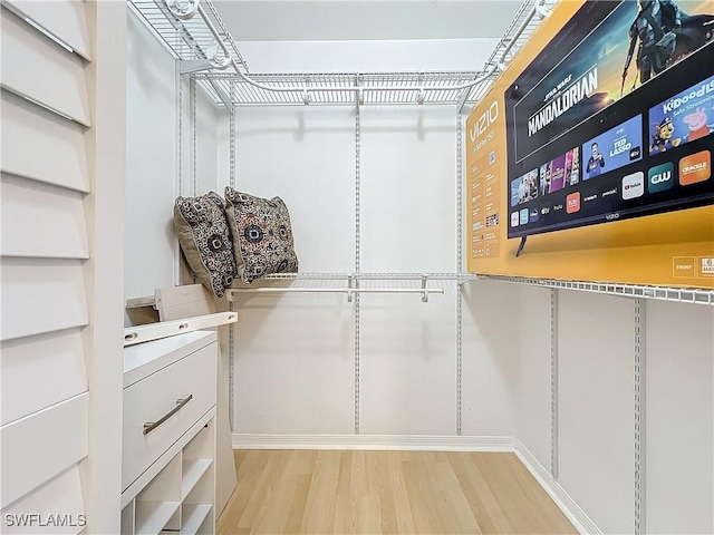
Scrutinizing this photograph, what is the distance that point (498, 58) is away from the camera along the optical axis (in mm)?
2164

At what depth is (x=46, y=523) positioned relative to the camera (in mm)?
544

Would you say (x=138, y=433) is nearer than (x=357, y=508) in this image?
Yes

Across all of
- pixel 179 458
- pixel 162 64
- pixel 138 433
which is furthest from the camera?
pixel 162 64

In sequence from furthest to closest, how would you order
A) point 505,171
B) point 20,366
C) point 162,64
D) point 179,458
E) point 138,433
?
point 162,64
point 505,171
point 179,458
point 138,433
point 20,366

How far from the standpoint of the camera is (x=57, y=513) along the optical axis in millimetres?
557

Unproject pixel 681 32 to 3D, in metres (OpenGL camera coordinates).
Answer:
(0.61, 0.44, -0.72)

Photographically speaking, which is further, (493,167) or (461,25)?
(461,25)

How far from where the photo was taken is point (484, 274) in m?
1.87

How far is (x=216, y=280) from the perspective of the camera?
1890 mm

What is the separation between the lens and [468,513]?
1652 millimetres

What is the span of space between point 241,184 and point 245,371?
1.12 m

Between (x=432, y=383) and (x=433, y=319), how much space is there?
0.38 metres

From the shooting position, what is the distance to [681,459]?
108 cm

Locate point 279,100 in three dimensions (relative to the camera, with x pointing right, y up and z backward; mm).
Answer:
(-464, 998, -2289)

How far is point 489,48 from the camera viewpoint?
2262 millimetres

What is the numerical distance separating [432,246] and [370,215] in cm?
41

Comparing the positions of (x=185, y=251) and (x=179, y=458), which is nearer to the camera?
(x=179, y=458)

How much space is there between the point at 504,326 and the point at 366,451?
109 cm

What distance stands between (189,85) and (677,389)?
245cm

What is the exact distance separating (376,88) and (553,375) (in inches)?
65.3

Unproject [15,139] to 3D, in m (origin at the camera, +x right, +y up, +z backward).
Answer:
(-0.44, 0.17, -0.50)

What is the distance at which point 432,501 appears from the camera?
5.68 ft
